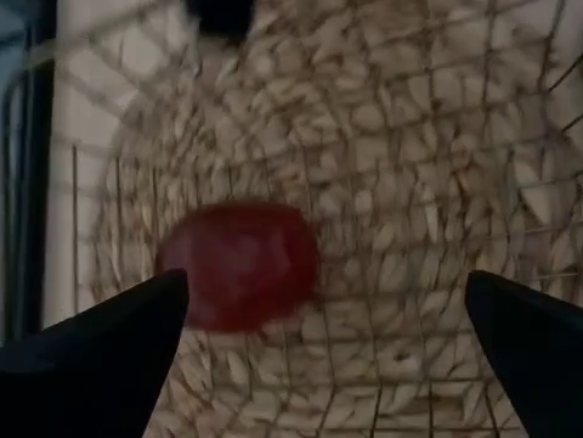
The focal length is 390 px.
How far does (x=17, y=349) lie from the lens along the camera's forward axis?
0.063 metres

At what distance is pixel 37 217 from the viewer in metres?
0.359

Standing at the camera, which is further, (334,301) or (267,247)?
(334,301)

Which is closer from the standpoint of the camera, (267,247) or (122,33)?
(267,247)

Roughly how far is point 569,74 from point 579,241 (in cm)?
9.4

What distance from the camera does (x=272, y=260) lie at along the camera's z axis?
0.207m

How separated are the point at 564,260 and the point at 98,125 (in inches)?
14.19

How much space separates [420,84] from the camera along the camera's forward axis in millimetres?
245

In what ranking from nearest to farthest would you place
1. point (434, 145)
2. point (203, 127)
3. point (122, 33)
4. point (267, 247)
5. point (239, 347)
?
1. point (267, 247)
2. point (434, 145)
3. point (239, 347)
4. point (203, 127)
5. point (122, 33)

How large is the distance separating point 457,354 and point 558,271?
71 mm

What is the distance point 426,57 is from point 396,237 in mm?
115

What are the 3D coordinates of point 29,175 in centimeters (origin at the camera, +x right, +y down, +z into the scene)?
(-23.7, -3.9, 35.8)

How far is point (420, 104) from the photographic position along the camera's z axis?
0.244m

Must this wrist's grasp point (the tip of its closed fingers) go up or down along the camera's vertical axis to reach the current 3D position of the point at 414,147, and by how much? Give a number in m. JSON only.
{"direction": "up", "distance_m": 0.064}

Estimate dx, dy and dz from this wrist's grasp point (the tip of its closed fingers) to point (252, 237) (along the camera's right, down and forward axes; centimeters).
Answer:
(-3.3, -1.0, 10.2)

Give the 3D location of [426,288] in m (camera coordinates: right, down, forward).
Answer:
(0.082, 0.042, 0.235)

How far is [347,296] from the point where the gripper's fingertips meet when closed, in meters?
0.145

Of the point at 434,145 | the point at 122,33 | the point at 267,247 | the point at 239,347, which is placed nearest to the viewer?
the point at 267,247

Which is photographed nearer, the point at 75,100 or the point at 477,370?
the point at 477,370

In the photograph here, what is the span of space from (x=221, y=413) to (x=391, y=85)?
0.245m

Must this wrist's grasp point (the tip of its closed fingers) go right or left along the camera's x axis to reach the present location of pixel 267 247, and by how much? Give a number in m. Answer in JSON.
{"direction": "left", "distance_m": 0.025}

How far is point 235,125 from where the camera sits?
11.40 inches

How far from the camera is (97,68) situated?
1.177 feet

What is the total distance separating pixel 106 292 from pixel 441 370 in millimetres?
254

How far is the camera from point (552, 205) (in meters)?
0.211

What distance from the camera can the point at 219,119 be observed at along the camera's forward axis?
295 mm

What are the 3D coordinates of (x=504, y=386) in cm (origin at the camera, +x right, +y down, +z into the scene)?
(5.0, 3.9, 9.0)
